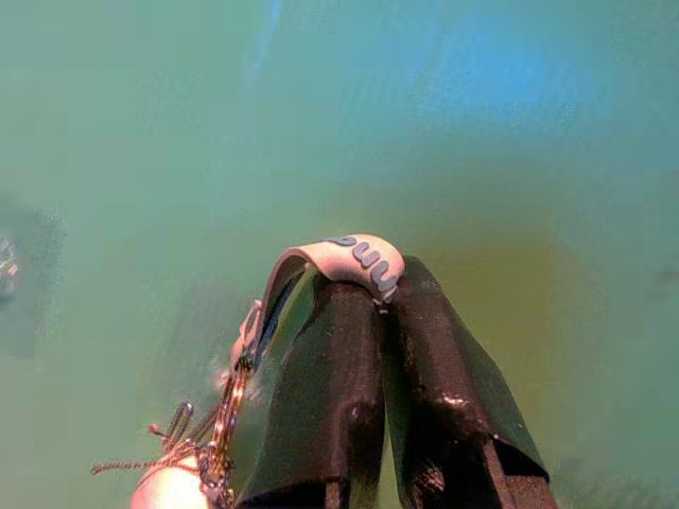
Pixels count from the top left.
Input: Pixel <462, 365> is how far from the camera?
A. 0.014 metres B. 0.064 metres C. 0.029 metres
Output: B. 0.064 metres
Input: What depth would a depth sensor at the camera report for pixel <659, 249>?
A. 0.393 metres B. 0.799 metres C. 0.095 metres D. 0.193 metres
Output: C. 0.095 metres
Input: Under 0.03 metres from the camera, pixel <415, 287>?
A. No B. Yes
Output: A. No
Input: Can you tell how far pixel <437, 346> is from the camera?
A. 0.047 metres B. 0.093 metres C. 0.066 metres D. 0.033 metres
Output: C. 0.066 metres
